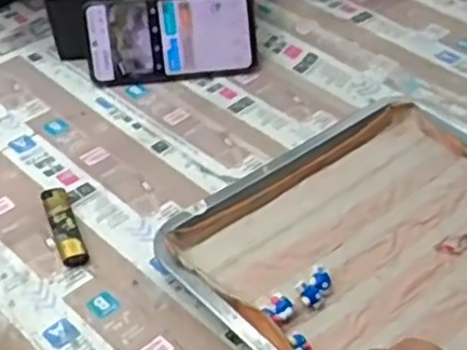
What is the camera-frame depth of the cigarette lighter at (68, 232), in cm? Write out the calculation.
Edges: (51, 188), (77, 267)
Actual size parallel to the image plane ≈ 6.5 cm
Size in the image = sqrt((77 - 51)^2 + (267 - 188)^2) = 83 px
Focal length ≈ 720 px
Distance from the camera = focal length * actual size / size in the image = 720 * 6.5 / 83 = 56.4 cm
